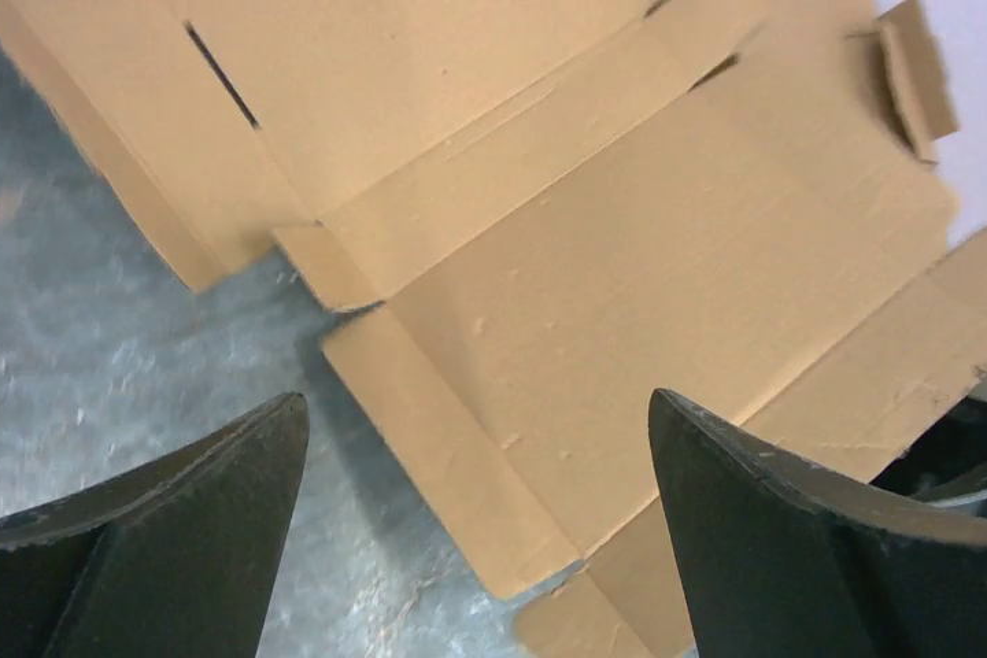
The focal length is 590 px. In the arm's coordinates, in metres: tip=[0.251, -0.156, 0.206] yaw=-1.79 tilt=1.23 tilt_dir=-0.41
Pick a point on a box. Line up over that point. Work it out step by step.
Box: at (617, 195)
Where the gripper would land: (310, 462)
Gap right in the image ≈ 0.126 m
Gap up in the image ≈ 0.134 m
Image right, in the arm's axes = (cos(yaw), sin(yaw)) = (cos(-1.79), sin(-1.79)) = (-0.217, -0.976)
Image up, in the arm's axes = (-sin(yaw), cos(yaw)) = (0.976, -0.217)
Move = gap right · image right + gap up · image up = 0.126 · (-0.217, -0.976) + 0.134 · (0.976, -0.217) = (0.103, -0.152) m
Target = tip + move = (0.251, -0.156) + (0.103, -0.152) = (0.354, -0.308) m
Distance to move = √(0.103² + (-0.152)²) = 0.184 m
Already lined up (within 0.02 m)? 0.184 ≥ 0.02, so no
